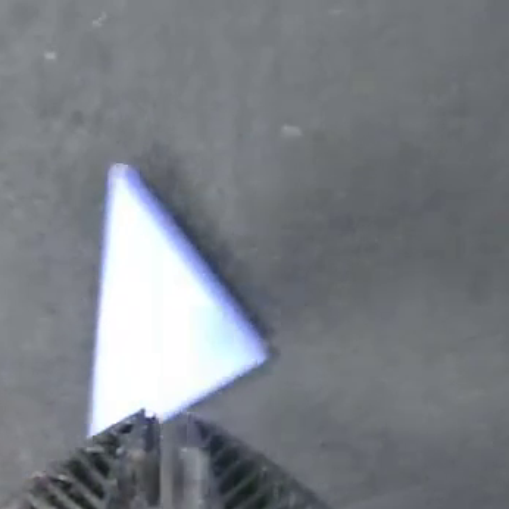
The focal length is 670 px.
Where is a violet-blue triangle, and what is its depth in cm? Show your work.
Location: (166, 309)
Endpoints: (97, 299), (242, 310)
Size in the image = sqrt((242 - 97)^2 + (310 - 299)^2) = 145 px
Actual size: about 3.3 cm
Distance = focal length * actual size / size in the image = 670 * 3.3 / 145 = 15.2 cm
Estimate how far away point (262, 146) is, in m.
0.14
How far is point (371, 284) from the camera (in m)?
0.15
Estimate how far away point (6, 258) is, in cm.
14.7
